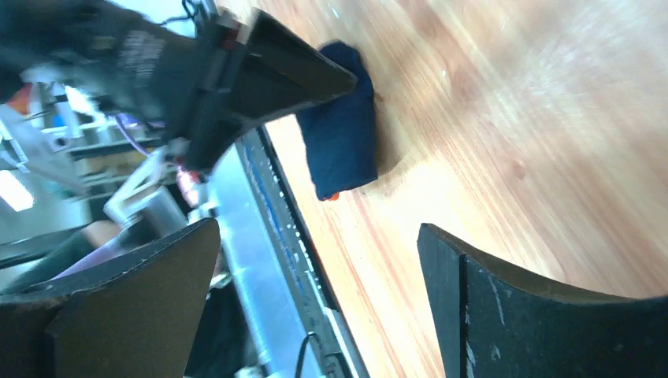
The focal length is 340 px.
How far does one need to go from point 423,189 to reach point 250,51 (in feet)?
0.451

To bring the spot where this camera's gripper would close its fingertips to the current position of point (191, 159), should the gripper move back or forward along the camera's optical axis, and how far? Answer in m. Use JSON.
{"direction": "forward", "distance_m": 0.047}

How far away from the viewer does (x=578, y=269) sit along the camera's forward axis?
148 millimetres

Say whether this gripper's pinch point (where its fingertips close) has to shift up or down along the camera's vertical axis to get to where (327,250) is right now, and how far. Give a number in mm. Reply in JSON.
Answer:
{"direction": "down", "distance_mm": 51}

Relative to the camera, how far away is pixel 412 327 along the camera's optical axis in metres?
0.264

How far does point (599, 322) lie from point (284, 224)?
43.2 centimetres

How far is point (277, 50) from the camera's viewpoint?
20.8 cm

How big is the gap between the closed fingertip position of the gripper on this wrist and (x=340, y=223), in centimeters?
18.0

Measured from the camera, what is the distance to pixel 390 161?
244 millimetres

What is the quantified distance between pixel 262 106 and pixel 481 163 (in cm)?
13.2

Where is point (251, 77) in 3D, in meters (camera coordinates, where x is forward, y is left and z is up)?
(0.205, 0.048, 0.067)

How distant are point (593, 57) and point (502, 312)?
0.112m

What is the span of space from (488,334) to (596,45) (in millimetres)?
117

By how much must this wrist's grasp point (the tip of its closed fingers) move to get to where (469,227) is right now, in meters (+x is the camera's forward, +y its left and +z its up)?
(0.047, -0.086, -0.006)

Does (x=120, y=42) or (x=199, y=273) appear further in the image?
(x=120, y=42)

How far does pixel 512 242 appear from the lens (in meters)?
0.174

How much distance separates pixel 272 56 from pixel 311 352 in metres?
0.416

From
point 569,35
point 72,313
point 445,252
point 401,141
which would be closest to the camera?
point 72,313

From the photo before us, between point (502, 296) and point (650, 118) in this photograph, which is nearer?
point (502, 296)

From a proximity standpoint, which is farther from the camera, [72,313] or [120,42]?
[120,42]

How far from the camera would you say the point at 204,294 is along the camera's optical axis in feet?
0.431

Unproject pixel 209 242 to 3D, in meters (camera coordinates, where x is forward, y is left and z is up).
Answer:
(0.137, 0.049, -0.023)

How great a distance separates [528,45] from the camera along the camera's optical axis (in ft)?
0.480

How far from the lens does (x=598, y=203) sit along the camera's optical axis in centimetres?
13.6

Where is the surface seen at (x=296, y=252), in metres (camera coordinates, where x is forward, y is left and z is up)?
(0.449, 0.045, -0.087)

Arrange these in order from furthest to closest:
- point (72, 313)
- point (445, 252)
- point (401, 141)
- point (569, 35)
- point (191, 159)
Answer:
point (401, 141) > point (191, 159) > point (569, 35) > point (445, 252) > point (72, 313)

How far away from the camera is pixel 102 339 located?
0.241 feet
